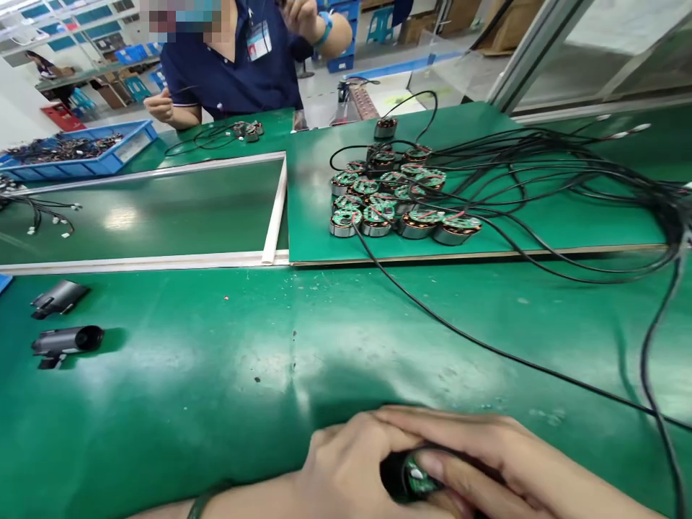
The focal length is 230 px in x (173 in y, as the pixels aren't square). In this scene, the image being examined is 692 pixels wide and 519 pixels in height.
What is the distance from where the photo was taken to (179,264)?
35.0 centimetres

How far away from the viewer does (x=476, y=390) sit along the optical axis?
0.285m

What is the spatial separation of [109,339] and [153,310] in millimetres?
86

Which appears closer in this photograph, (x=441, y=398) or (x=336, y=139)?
(x=441, y=398)

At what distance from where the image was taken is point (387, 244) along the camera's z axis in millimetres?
340

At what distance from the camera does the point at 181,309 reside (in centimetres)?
29.9

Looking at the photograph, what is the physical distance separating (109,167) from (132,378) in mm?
847

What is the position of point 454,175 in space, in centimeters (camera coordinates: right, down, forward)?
(15.5, -17.3, 42.1)

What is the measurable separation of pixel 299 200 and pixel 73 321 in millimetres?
499

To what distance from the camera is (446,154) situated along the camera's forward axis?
1.540ft

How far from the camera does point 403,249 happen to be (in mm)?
337

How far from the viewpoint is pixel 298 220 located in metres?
0.382

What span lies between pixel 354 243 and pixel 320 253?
0.165ft

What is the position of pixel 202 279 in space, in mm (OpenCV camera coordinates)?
(-242, 47, 336)

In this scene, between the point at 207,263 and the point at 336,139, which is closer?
the point at 207,263

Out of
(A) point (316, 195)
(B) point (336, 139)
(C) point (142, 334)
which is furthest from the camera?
(B) point (336, 139)

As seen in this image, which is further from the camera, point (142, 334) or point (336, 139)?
point (336, 139)

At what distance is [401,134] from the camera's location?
528 mm

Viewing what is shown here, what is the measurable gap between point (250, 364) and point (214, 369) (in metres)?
0.049

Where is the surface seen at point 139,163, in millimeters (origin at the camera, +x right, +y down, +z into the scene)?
(-741, -477, 637)

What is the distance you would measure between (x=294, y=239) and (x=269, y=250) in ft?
0.174

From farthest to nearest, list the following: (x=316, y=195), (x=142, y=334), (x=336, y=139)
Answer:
(x=336, y=139)
(x=316, y=195)
(x=142, y=334)

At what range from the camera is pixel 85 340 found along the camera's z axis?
239 mm
